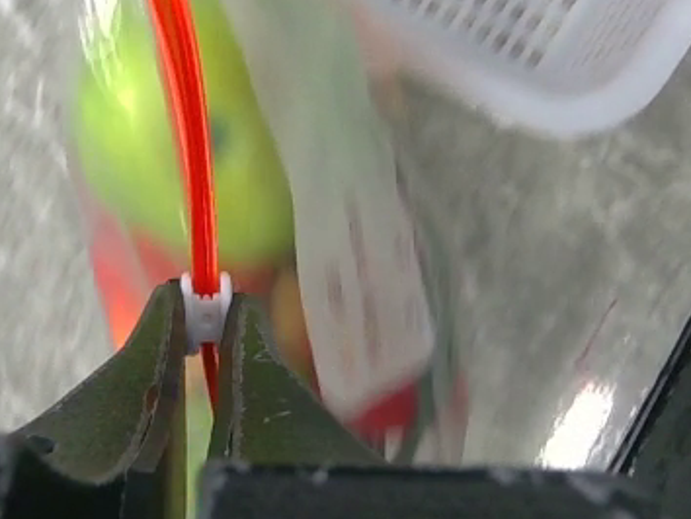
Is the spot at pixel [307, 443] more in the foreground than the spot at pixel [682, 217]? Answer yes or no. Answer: yes
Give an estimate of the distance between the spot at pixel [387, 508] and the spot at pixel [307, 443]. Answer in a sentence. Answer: The straight-line distance between the spot at pixel [387, 508] and the spot at pixel [307, 443] is 4.8 cm.
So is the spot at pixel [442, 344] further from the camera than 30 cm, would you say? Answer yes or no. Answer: yes
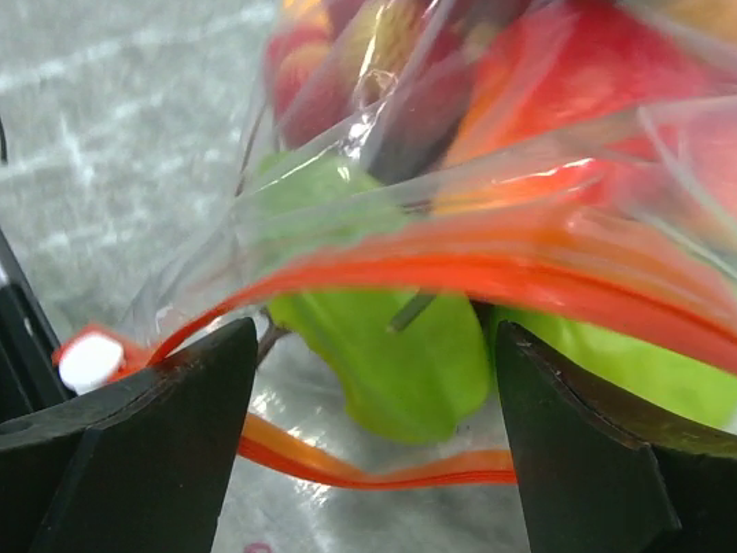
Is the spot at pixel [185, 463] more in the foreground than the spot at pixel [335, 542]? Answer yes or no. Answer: yes
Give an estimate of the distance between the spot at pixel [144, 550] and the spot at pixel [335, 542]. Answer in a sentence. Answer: The straight-line distance between the spot at pixel [144, 550] and the spot at pixel [335, 542] is 14.2 cm.
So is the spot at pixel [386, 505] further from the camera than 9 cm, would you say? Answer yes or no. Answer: yes
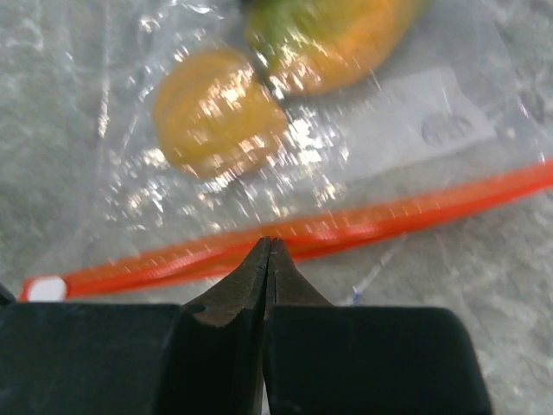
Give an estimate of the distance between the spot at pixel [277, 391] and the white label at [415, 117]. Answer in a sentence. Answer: The straight-line distance between the spot at pixel [277, 391] and the white label at [415, 117] is 19.1 cm.
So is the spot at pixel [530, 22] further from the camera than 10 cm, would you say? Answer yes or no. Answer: yes
